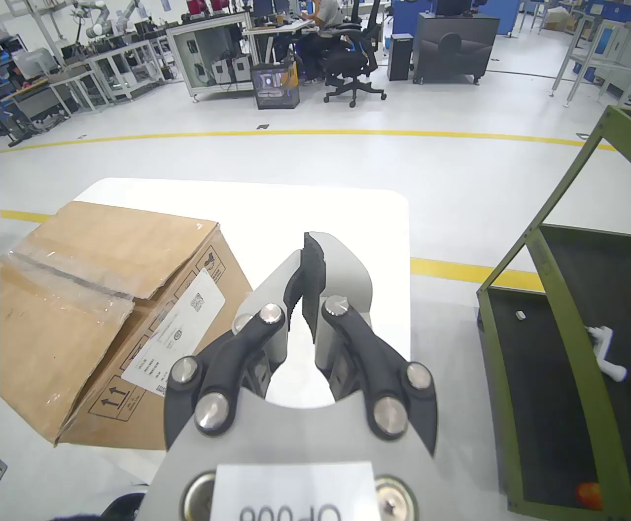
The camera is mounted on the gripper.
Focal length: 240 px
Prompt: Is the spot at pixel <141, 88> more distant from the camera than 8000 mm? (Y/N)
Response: N

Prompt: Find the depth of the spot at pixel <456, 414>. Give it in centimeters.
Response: About 69.8 cm from the camera.

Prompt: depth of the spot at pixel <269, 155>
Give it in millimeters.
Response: The spot at pixel <269, 155> sits about 1843 mm away.

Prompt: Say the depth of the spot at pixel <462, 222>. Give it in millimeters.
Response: Maybe 1146 mm.

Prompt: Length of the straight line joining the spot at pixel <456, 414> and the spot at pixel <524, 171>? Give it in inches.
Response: About 55.6 in, straight-line.

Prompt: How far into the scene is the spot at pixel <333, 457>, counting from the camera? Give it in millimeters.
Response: That's 51 mm.

